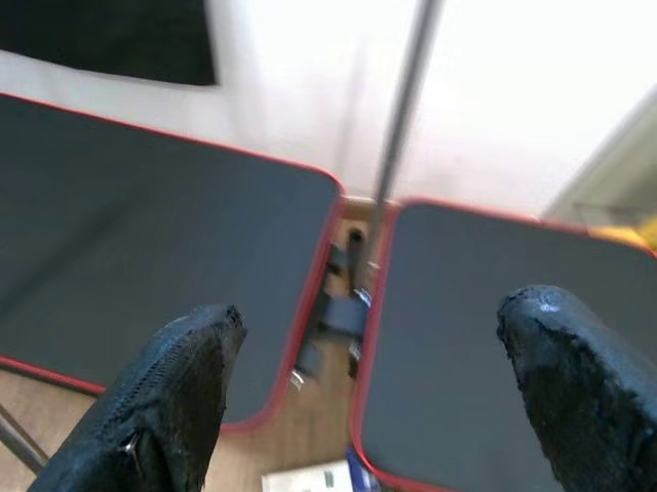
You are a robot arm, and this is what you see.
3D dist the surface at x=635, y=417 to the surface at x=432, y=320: 0.279m.
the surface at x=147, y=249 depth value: 0.348m.
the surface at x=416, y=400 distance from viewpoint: 0.301m.
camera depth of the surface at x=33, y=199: 0.372m.
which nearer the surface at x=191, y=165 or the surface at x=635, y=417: The surface at x=635, y=417.
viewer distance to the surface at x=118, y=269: 0.337m.
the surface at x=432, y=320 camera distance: 0.334m.
